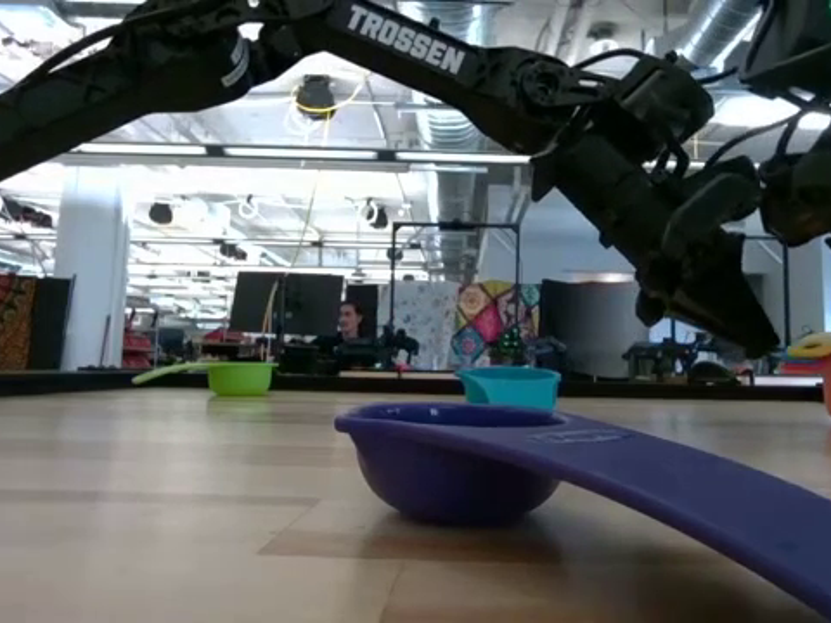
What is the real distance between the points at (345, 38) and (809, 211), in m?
0.336
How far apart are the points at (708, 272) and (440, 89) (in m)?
0.243
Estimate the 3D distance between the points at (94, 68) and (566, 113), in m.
0.332
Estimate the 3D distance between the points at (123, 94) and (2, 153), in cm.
8.8
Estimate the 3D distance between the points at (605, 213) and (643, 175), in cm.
4.1
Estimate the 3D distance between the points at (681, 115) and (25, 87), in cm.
46.5
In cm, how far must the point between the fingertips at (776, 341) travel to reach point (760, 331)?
1.7
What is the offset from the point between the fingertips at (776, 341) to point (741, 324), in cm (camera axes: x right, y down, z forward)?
-2.7, -1.2, -0.6
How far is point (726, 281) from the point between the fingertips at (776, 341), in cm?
5.4
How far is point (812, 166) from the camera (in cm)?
29.6
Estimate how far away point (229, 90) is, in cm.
43.5
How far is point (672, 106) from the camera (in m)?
0.432
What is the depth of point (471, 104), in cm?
44.0
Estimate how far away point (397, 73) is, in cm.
44.2
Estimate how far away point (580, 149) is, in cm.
42.5
